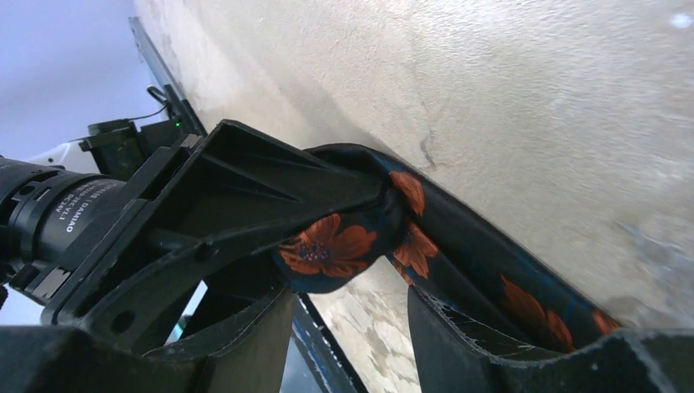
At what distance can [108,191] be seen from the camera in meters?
0.159

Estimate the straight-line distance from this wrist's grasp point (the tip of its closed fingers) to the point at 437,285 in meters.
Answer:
0.042

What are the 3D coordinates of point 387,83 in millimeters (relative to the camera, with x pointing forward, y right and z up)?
(151, 15, 50)

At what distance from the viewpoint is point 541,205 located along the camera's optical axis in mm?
112

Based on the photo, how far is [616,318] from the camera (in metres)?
0.105

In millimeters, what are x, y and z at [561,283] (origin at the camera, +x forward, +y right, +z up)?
(114, 68, -27)

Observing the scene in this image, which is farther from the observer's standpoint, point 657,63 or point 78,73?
point 78,73

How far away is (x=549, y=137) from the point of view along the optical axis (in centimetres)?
10.2

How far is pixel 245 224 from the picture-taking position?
0.475 feet

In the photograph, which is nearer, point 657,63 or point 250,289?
point 657,63

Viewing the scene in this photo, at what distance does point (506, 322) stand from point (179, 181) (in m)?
0.139

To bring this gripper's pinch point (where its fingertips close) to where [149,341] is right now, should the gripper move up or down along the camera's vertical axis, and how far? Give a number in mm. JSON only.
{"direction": "down", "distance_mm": 21}

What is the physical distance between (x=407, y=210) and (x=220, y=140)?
9.1 centimetres

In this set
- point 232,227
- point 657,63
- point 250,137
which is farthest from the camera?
point 250,137

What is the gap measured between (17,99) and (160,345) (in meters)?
0.781

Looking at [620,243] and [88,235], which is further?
[88,235]

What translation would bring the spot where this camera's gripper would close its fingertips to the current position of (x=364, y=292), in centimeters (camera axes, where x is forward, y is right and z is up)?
(10.4, 1.0, -2.8)

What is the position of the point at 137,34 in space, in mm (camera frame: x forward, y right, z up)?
(675, -414, 320)

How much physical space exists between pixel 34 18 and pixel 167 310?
0.724 meters

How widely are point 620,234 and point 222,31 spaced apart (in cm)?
31.1

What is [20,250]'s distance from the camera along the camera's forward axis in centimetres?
15.2

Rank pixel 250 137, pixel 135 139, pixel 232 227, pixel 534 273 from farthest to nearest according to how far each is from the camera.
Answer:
pixel 135 139 > pixel 250 137 > pixel 232 227 > pixel 534 273

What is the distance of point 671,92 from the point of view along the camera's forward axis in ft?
0.251

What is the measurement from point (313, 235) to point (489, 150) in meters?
0.077

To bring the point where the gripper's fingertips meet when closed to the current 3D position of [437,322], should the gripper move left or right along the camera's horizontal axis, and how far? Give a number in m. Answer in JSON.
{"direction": "right", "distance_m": 0.025}

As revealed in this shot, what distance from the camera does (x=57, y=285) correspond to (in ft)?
0.379

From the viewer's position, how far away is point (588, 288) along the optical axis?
0.357ft
